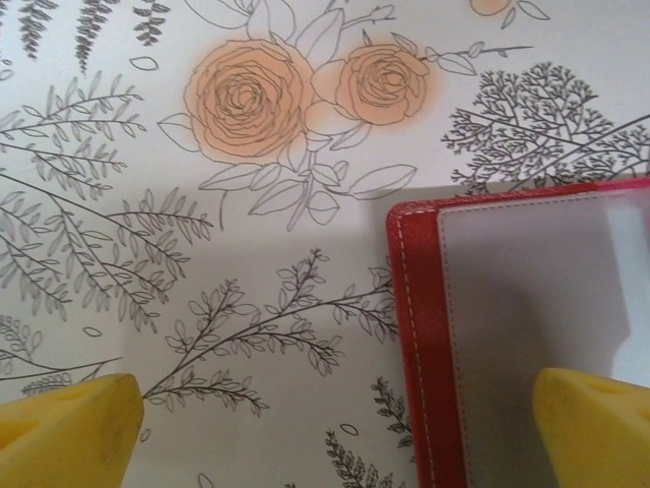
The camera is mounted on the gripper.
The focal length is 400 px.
Give me the depth of point x=154, y=39. Give it in cm. Number only. -> 12.6
Guess how far point x=136, y=224 is from the lens. Give it in cm. Number only. -> 11.9
How far into the scene is point x=442, y=357, counting from the camera (cm)? Number only. -> 10.4
Tell me the distance from the viewpoint to point x=170, y=86. Give it in cm. Number only. -> 12.3
How much distance separates the camera from point x=82, y=244 (cm)? Number only. -> 11.9
Give me the depth of point x=460, y=129. Give it in cm. Number only. -> 11.6
